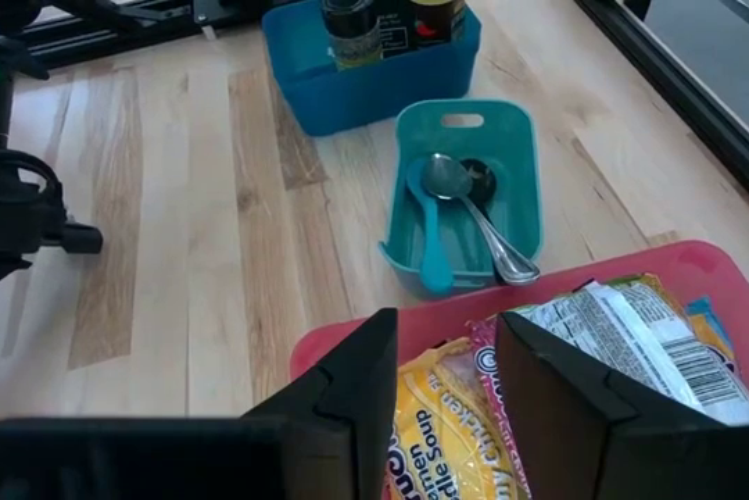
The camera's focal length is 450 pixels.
How much more forward travel do the fingers need to be level with the silver spoon located at (x=444, y=175), in meters?
Answer: 0.271 m
Please estimate how far the black utensil located at (x=481, y=174) lies ahead of the gripper tips along its pointing axis. Use meters.
Answer: 0.278 m
How far do I need to slide sideways to line up with the black utensil located at (x=481, y=174), in meters?
Answer: right: 0.052 m
Along the approach vector, what's the offset from the TCP to the red tray located at (x=698, y=271), in meters?
Answer: 0.144 m
From the tips of the fingers, how far forward along the approach axis is the packet located at (x=448, y=456), in meters?
Answer: 0.086 m
wrist cam: the packet located at (x=448, y=456) above or below the jaws' center line, how far
Use meters.
Answer: down: 0.126 m
